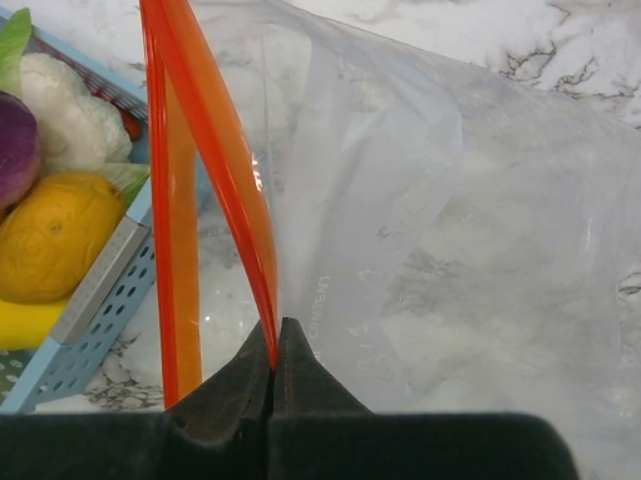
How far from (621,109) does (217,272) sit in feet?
0.936

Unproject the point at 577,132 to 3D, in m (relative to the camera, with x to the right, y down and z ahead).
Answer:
(0.165, -0.069, 0.324)

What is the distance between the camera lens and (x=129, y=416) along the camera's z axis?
0.109ft

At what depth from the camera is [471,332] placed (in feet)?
1.018

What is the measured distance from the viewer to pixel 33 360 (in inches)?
10.35

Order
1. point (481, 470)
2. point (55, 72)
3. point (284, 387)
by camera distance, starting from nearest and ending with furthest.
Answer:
1. point (481, 470)
2. point (284, 387)
3. point (55, 72)

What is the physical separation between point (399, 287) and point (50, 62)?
0.255m

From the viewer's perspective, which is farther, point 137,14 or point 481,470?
point 137,14

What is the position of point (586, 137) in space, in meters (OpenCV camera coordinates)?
(0.170, -0.065, 0.323)

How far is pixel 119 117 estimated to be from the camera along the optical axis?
313 millimetres

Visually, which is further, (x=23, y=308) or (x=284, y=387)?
(x=23, y=308)

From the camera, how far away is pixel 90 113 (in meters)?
0.294

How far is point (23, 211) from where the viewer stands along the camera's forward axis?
0.252 meters

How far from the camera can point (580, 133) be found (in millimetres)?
324

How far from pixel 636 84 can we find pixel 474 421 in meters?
0.365

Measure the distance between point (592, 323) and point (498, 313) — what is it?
0.054 m

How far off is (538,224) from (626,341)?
8.5cm

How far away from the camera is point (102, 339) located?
0.323 meters

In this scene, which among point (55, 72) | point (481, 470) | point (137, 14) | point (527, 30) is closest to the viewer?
point (481, 470)

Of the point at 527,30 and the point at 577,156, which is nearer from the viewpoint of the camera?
the point at 577,156

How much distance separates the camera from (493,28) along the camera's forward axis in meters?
0.347

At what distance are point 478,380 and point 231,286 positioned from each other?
17.3 cm

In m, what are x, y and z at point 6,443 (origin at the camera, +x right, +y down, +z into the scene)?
(-0.021, 0.014, 0.031)
